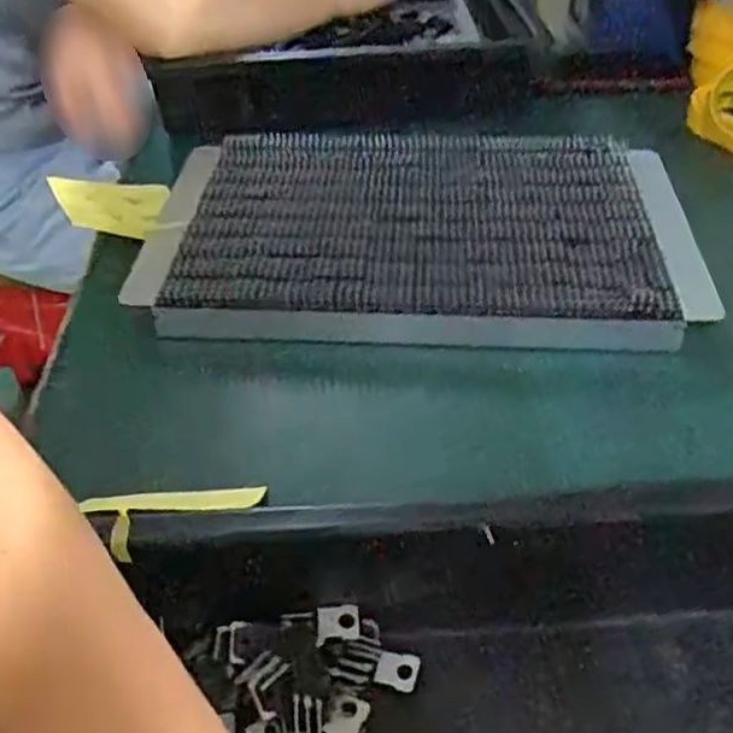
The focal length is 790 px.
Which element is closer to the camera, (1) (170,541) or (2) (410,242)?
(1) (170,541)

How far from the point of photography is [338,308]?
0.496 m

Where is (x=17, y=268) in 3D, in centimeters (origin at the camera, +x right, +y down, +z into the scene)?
(-39.6, -11.2, 89.8)

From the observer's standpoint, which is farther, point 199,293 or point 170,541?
point 199,293

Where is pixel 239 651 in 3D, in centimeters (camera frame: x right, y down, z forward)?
(-5.0, 11.2, 31.7)

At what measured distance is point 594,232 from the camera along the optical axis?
550mm

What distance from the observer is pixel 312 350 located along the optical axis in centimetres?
51.1

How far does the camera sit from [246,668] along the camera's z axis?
31.3 cm

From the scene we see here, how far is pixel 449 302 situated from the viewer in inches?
19.50

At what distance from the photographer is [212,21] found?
0.755 metres

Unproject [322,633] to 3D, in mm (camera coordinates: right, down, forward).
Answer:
(-18, 108, 324)

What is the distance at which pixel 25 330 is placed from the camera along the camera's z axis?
1.060 m

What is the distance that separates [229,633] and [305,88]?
0.547 meters

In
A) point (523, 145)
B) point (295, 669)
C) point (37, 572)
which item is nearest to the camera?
point (37, 572)

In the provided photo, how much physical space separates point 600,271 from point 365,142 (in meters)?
0.219

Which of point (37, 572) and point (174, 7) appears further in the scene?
point (174, 7)

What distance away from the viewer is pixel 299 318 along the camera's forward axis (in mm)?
500

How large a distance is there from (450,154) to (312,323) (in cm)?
21.4

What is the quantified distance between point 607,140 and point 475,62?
173mm

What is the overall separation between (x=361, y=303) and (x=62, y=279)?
1.754 ft

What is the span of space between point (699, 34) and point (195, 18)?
50.3 cm

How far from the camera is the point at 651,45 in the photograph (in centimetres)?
82.2

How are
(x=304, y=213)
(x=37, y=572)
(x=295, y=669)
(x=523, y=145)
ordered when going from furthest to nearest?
(x=523, y=145) > (x=304, y=213) > (x=295, y=669) > (x=37, y=572)
